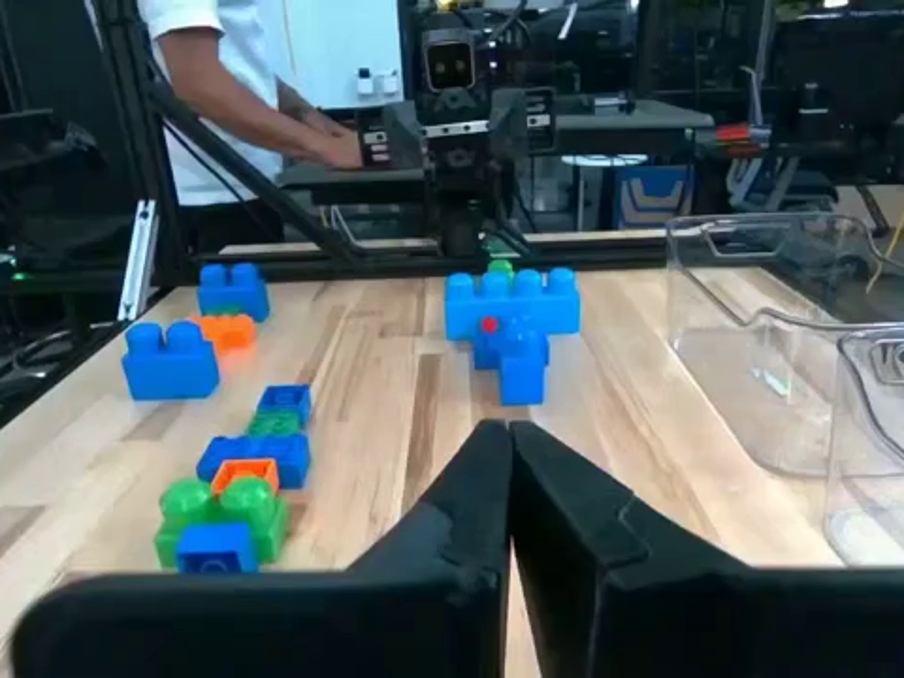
Required end-effector translation to the green block near (x=245, y=501)? In inches, please. Digits only. Use signs: + is left and up and forward. +4.8, -5.5, +7.0
From where this photo was taken, how far away is the small blue block near (x=170, y=368)? In inches, please. Digits only. 19.0
Based on this wrist cam shot, is the small blue block near (x=170, y=368) left of where the TCP is now? yep
